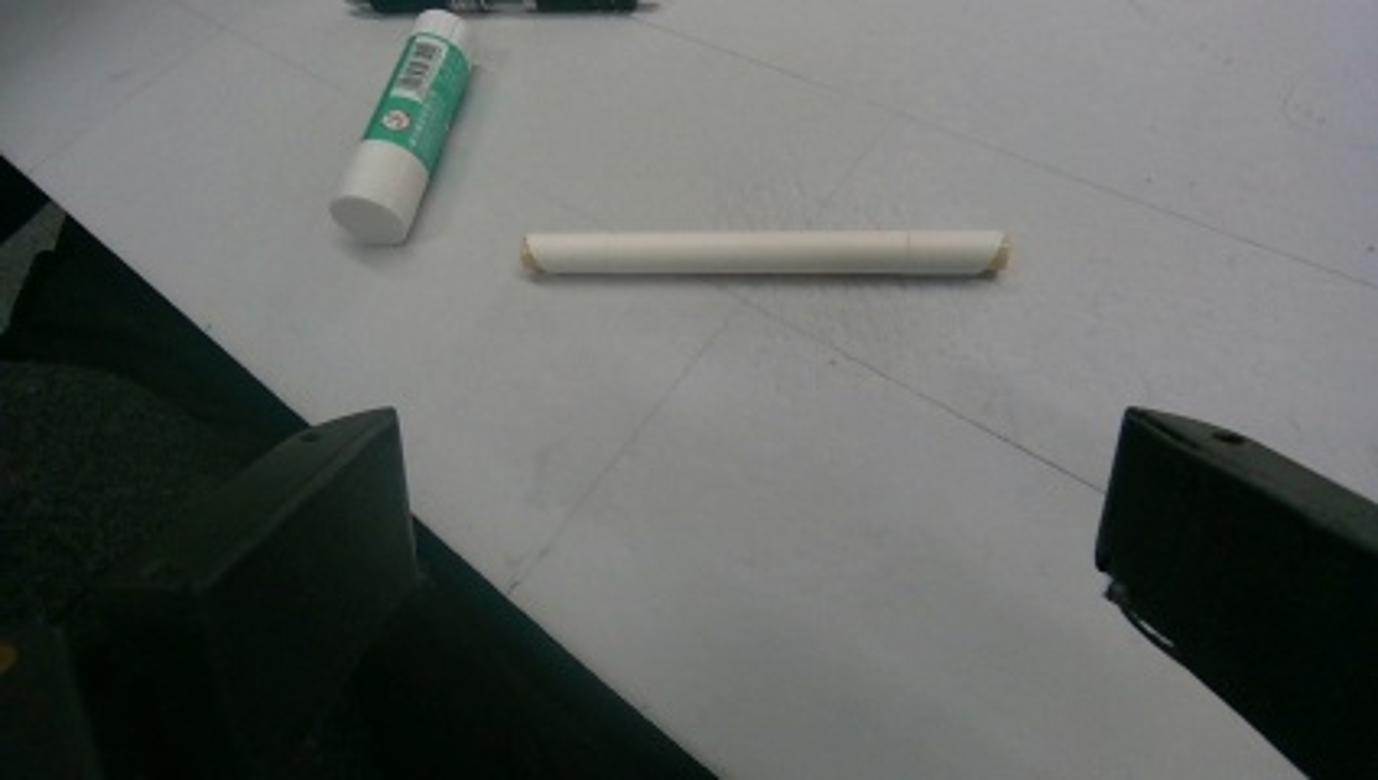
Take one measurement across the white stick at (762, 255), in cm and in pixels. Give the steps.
Physical size ≈ 14.6 cm
Opposite edges: (521, 255), (1005, 255)
Size in pixels = 1005 - 521 = 484 px
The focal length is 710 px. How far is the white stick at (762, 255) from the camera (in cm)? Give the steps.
Depth = focal length · physical size / size in pixels = 710 · 14.6 / 484 = 21.4 cm
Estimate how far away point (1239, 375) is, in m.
0.183
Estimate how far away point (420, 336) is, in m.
0.231
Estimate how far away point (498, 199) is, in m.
0.253
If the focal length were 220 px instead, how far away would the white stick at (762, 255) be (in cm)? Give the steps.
Depth = focal length · physical size / size in pixels = 220 · 14.6 / 484 = 6.6 cm
